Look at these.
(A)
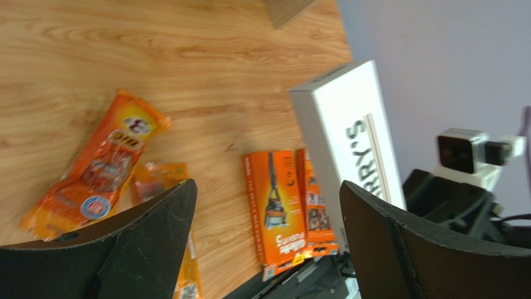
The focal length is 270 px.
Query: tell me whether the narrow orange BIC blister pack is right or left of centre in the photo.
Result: left
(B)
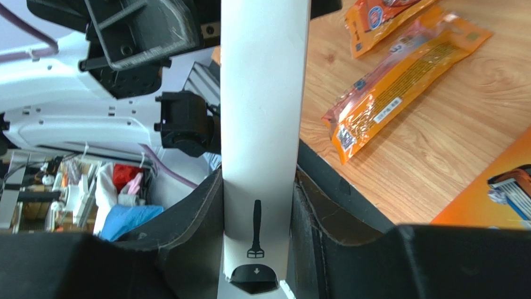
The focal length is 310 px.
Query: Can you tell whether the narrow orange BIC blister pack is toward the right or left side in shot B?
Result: right
